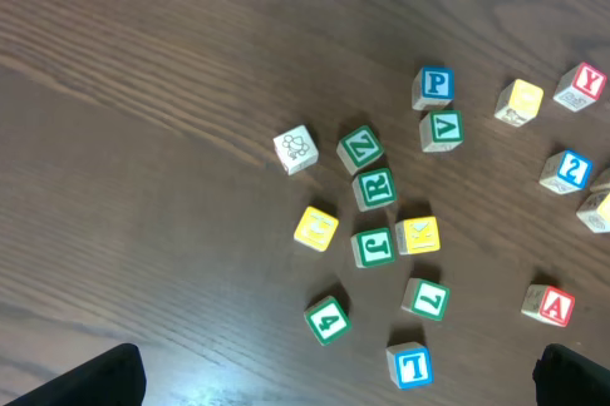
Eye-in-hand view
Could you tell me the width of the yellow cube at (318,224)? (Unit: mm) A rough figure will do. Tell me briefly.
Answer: The width of the yellow cube at (318,224) is 30 millimetres.
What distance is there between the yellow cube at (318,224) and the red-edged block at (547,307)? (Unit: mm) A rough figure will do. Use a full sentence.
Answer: The segment joining the yellow cube at (318,224) and the red-edged block at (547,307) has a length of 221 millimetres.
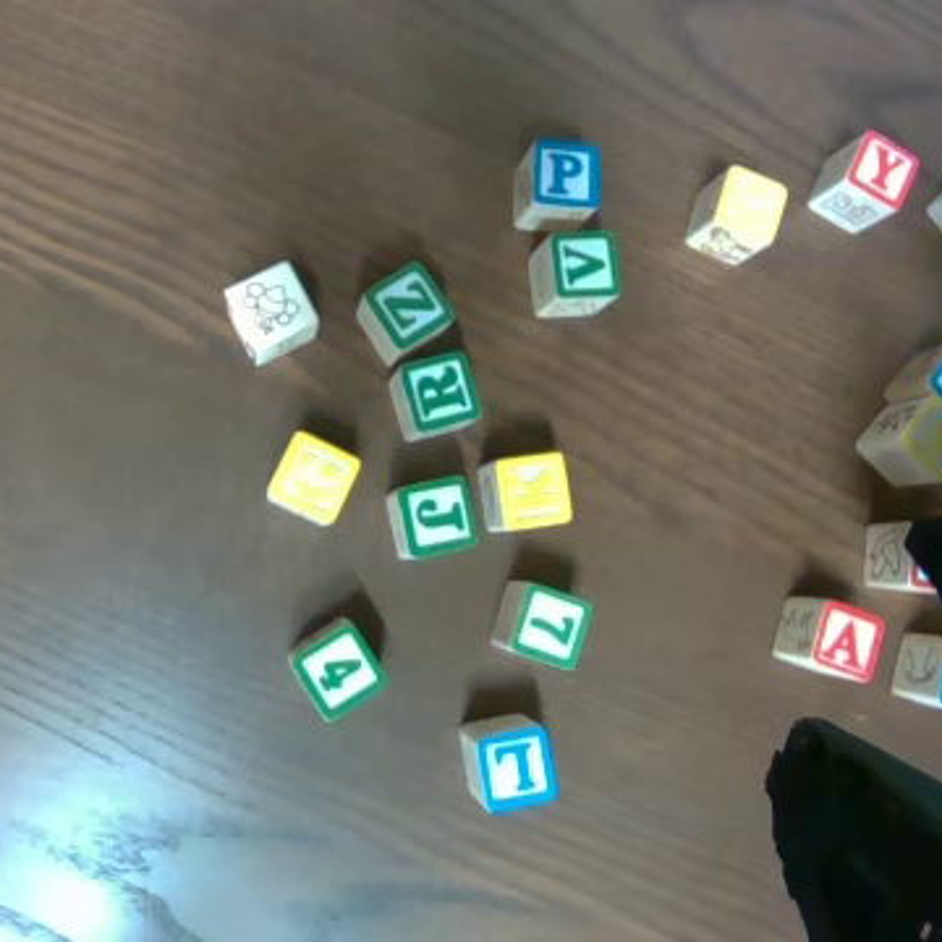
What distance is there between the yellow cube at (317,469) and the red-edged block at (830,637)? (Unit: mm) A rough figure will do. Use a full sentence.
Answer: The segment joining the yellow cube at (317,469) and the red-edged block at (830,637) has a length of 235 millimetres.
